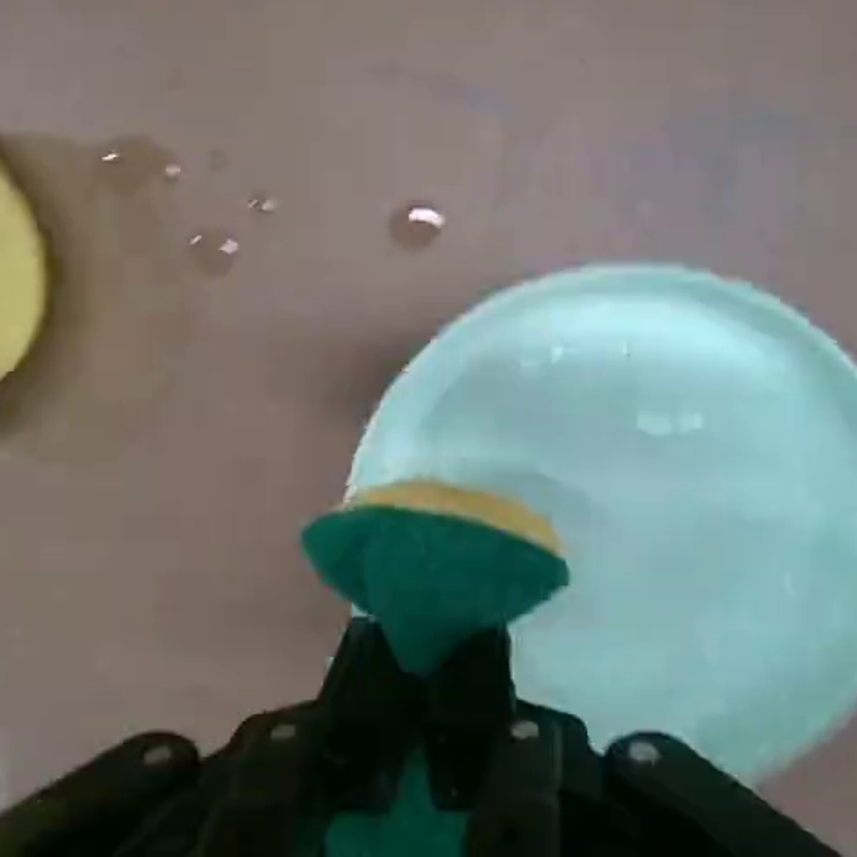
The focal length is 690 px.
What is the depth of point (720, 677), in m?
0.24
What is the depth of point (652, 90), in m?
0.21
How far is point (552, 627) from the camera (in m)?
0.25
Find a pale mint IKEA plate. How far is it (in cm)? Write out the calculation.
Location: (713, 463)
Edges: (496, 296), (843, 718)
Apparent span = √((843 − 496)² + (718 − 296)²) = 546 px
Actual span ≈ 17.8 cm
Distance from the camera = focal length × actual span / apparent span = 690 × 17.8 / 546 = 22.5 cm
